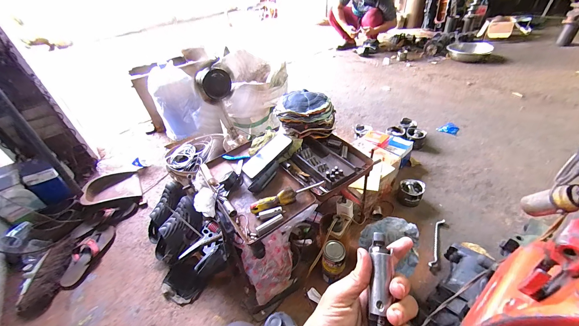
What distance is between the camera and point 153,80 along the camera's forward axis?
133.4 cm

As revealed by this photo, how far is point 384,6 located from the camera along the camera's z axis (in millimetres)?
2173

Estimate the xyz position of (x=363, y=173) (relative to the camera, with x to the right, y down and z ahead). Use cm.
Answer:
(19.9, 2.8, 65.9)

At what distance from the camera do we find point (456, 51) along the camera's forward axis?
7.115 ft

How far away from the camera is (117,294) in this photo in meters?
0.87

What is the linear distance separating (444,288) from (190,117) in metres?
1.45

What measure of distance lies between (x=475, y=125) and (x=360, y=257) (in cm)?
155.5

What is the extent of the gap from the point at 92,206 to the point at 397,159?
4.702 ft

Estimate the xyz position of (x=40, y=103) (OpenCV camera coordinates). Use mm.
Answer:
(-1312, -316, 1283)

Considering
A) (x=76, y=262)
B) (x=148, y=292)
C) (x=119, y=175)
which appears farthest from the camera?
(x=119, y=175)

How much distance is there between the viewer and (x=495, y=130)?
1.35 metres

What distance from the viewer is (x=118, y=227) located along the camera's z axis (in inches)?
43.31

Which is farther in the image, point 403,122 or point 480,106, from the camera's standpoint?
point 480,106

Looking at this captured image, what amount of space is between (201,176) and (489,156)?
1336mm

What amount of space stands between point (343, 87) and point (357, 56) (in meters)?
0.71

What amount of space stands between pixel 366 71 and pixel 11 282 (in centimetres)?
252.3

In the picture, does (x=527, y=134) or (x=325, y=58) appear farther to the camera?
(x=325, y=58)

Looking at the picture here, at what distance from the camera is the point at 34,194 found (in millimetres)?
1209

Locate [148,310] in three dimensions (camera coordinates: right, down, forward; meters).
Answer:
(-0.470, 0.491, 0.812)

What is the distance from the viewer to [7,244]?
1003mm

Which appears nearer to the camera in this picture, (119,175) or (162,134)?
(119,175)

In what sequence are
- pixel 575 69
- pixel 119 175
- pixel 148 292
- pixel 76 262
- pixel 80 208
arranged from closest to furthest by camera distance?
pixel 148 292 → pixel 76 262 → pixel 80 208 → pixel 119 175 → pixel 575 69

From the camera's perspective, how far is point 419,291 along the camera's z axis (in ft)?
2.58
